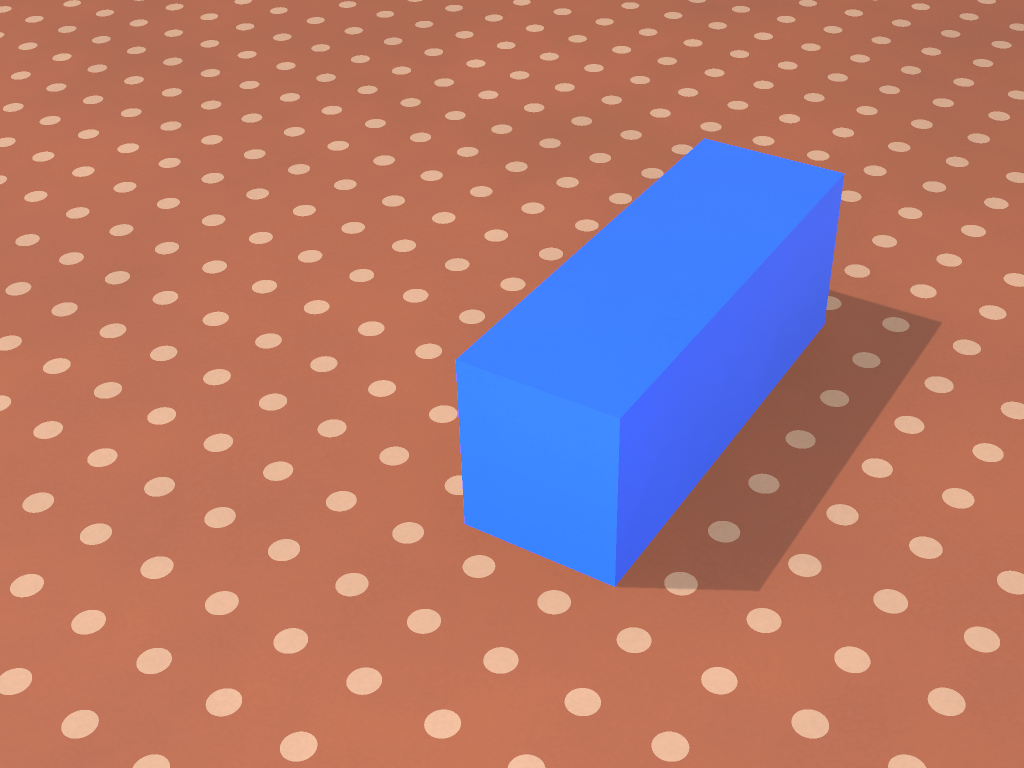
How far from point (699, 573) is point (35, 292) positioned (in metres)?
0.167

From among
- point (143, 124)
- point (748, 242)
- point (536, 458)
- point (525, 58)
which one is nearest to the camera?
point (536, 458)

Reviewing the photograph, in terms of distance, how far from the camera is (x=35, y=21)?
44.4cm

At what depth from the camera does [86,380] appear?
288 mm

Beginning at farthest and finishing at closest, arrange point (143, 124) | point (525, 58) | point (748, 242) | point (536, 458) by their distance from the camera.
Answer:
1. point (525, 58)
2. point (143, 124)
3. point (748, 242)
4. point (536, 458)

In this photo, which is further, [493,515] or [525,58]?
[525,58]

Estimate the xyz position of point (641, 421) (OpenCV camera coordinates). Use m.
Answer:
(0.021, 0.006, 0.224)

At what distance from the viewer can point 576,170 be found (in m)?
0.356

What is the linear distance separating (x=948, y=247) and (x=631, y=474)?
13.3 cm

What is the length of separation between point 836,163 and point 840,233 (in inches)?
1.38

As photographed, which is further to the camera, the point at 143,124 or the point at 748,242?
the point at 143,124

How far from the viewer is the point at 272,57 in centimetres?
41.7

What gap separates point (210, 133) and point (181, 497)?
15.0 centimetres

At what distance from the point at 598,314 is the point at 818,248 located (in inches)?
2.43

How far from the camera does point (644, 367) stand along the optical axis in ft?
0.742

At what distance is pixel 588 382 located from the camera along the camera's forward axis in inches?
8.79

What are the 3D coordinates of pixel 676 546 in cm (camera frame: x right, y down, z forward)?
(2.9, 2.8, 24.5)

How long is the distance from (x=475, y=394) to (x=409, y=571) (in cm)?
3.4

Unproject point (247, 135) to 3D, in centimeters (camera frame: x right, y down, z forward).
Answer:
(-7.1, -6.6, 37.6)

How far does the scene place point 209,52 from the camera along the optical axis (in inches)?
16.59

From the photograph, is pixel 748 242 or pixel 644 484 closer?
pixel 644 484

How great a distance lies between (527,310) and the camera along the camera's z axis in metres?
0.240

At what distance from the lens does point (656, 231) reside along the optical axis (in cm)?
26.1
